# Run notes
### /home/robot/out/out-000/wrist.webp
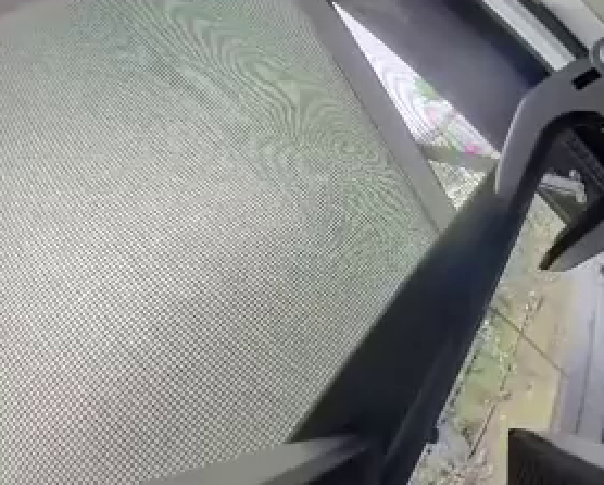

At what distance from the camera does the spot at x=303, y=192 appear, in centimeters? 47.0 centimeters.
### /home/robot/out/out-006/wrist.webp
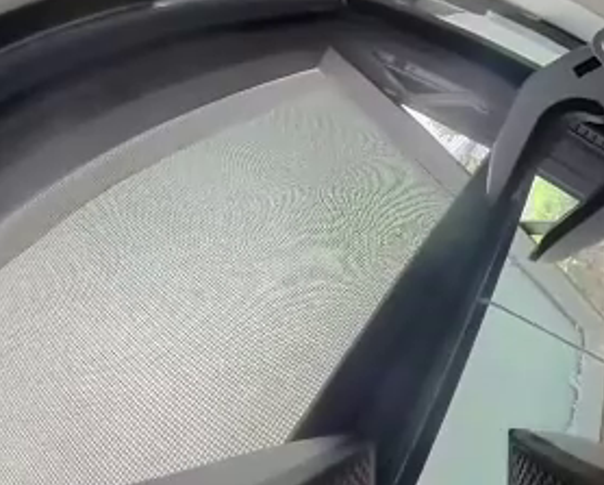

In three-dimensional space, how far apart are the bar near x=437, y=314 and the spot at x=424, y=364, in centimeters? 2.3 centimeters.
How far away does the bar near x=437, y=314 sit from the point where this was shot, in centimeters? 13.2 centimeters.
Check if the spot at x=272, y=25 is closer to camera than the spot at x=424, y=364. No.
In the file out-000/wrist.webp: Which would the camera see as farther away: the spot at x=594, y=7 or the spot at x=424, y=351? The spot at x=594, y=7.
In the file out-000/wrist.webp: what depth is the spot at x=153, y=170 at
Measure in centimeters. 38.2 centimeters.
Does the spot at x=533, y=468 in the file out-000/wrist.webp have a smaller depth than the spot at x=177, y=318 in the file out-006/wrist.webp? Yes.
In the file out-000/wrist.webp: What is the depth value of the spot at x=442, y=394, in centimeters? 10.2 centimeters.
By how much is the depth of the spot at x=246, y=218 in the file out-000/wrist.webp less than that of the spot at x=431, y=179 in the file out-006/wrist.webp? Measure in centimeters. 11.6 centimeters.
